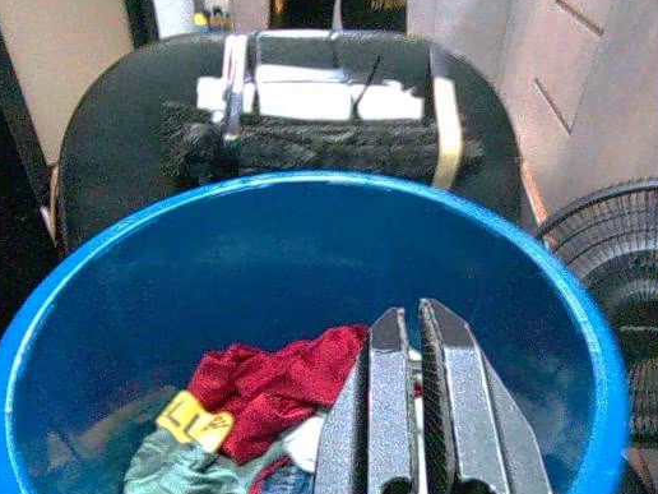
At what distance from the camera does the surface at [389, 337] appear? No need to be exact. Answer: 0.09 m
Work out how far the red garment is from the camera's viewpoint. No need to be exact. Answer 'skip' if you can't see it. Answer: 0.41 m
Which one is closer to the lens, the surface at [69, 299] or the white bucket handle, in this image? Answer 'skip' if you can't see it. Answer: skip
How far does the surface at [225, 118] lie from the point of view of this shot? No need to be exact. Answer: 0.40 m
